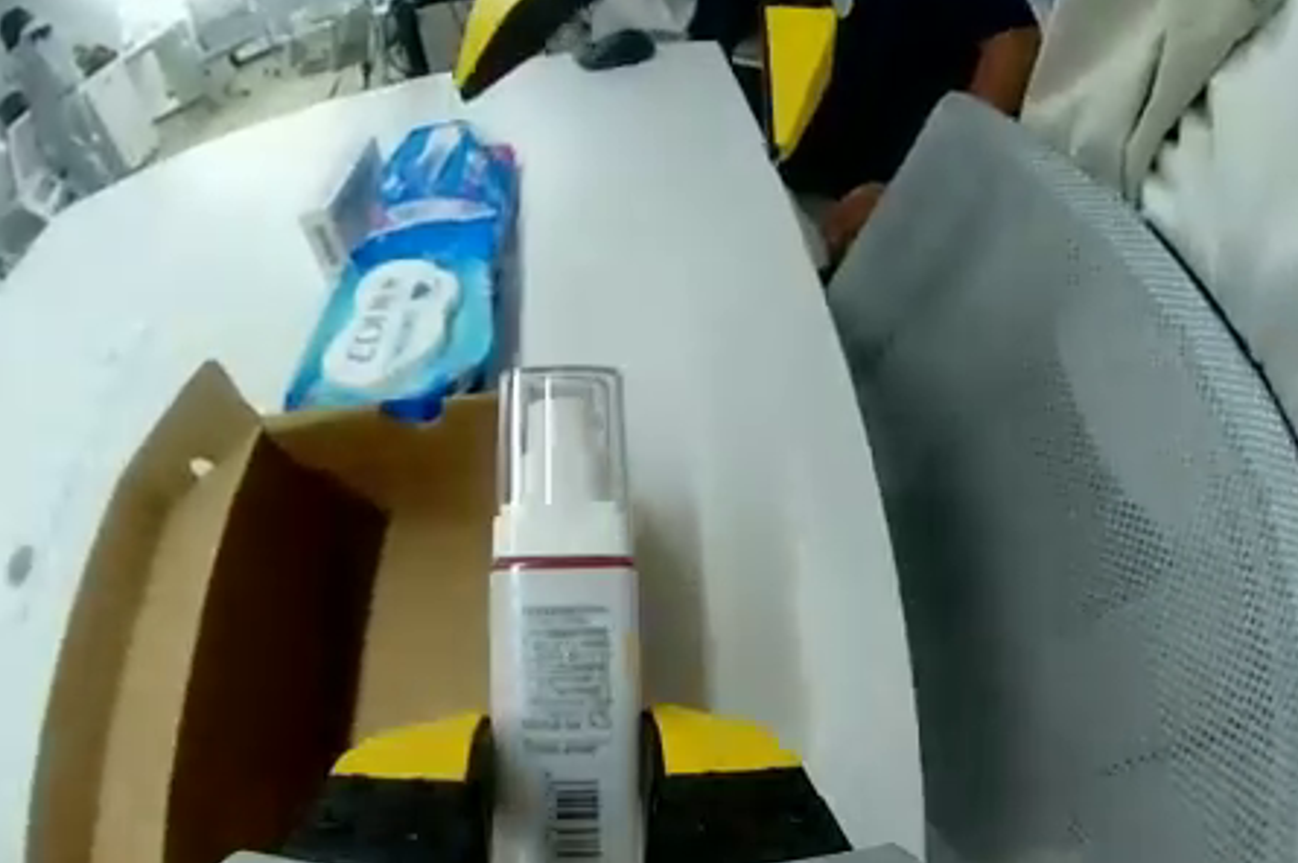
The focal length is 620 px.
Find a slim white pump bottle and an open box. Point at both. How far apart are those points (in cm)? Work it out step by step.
Slim white pump bottle: at (564, 680), depth: about 10.2 cm
Open box: at (226, 654), depth: about 20.4 cm
Gap across the image: about 14.0 cm
Depth gap = 20.4 - 10.2 = 10.2 cm
Distance = sqrt(gap across the image^2 + depth gap^2) = sqrt(14.0^2 + 10.2^2) = 17.3 cm
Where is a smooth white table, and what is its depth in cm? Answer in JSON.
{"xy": [663, 243], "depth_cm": 41.3}
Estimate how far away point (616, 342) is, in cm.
36.4
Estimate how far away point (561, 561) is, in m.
0.11
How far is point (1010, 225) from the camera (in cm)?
23.6
